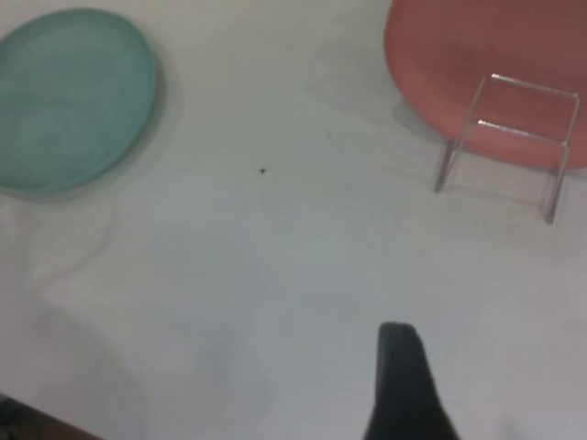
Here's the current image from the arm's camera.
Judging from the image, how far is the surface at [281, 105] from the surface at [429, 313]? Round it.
Straight line: 23cm.
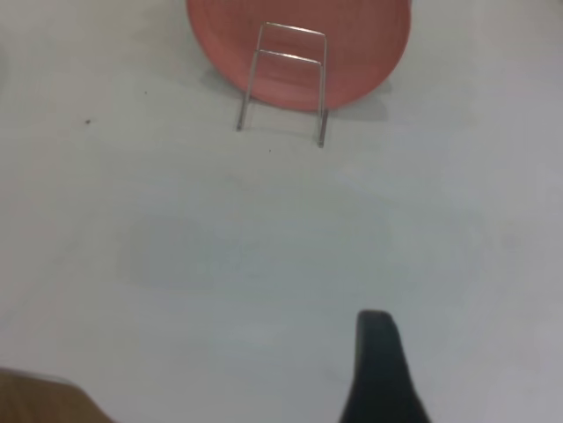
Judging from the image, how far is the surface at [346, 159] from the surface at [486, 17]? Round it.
Straight line: 29cm.
